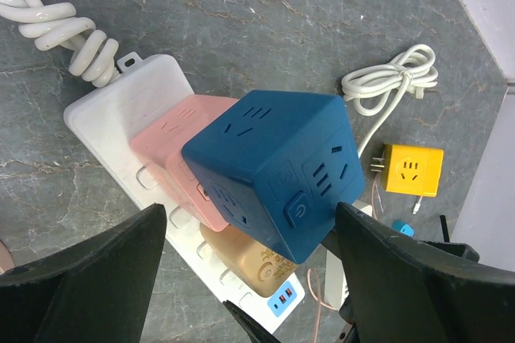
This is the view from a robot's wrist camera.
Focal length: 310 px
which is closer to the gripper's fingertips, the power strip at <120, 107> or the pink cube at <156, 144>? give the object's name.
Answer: the pink cube
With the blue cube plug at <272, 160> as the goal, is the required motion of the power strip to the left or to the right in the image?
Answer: right
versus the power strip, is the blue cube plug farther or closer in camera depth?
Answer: closer
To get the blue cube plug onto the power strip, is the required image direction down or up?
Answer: up
